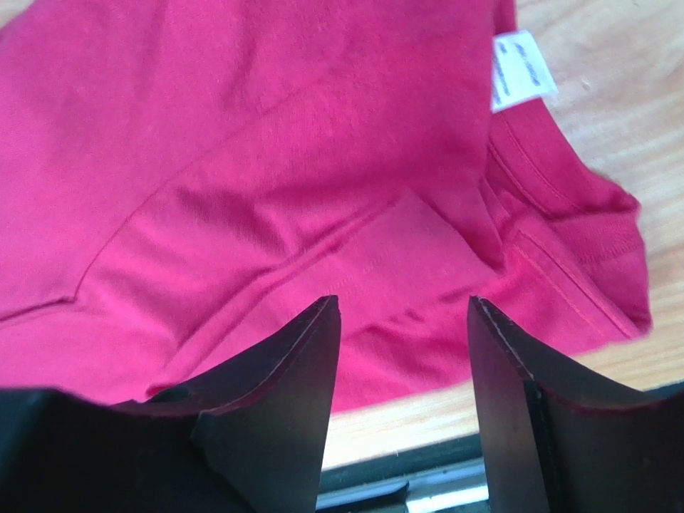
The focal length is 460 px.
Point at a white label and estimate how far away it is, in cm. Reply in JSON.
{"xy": [521, 79], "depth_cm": 16.9}
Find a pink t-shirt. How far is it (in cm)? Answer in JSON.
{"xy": [236, 157], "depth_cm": 19.1}
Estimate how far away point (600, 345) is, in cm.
18.9
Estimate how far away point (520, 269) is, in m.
0.193
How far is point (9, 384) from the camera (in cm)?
25.8
